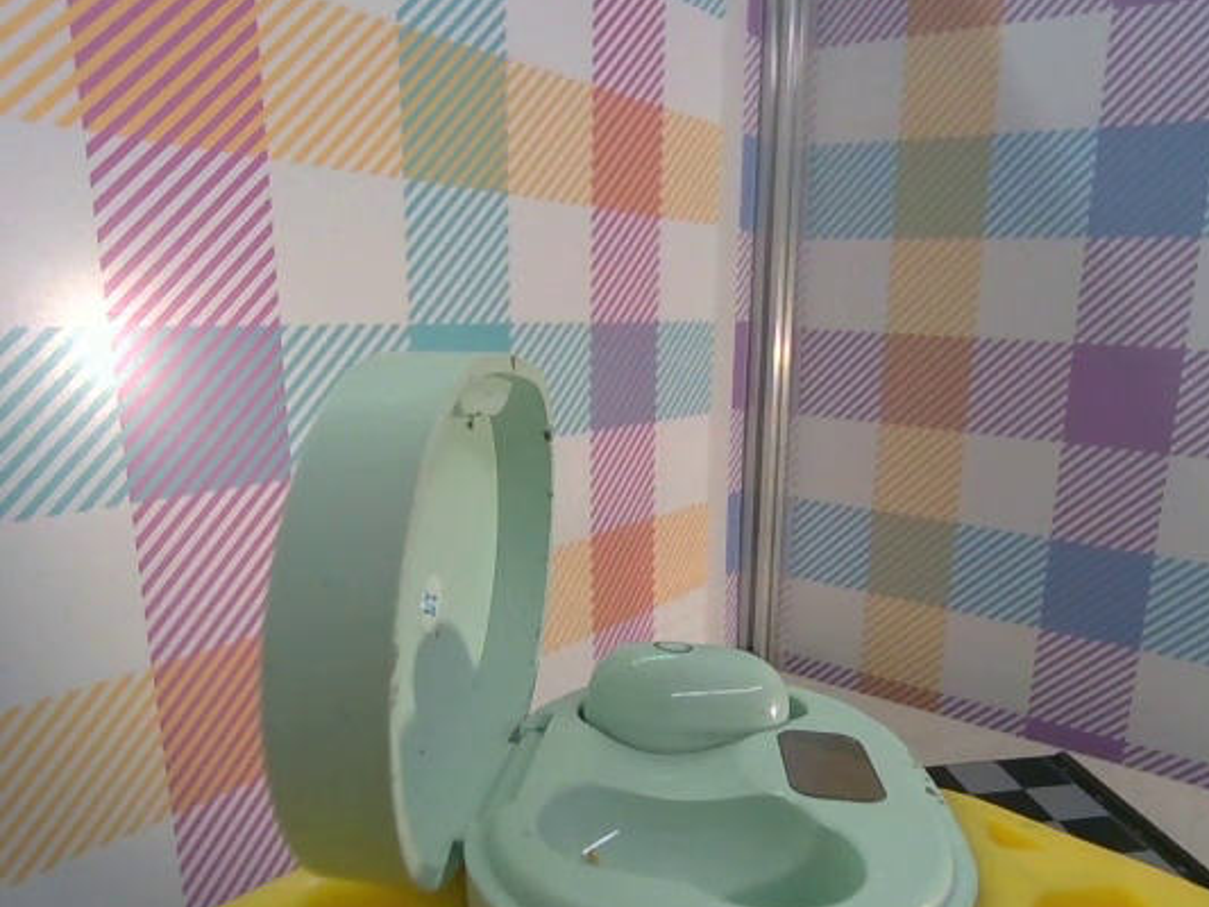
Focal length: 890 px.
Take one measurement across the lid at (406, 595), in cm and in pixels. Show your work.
Actual size ≈ 3.7 cm
Edges: (370, 878), (438, 354)
Size in pixels = √((438 − 370)² + (878 − 354)²) = 528 px
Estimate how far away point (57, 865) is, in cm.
44.0
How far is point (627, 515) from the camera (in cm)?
79.0
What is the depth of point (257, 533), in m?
0.506
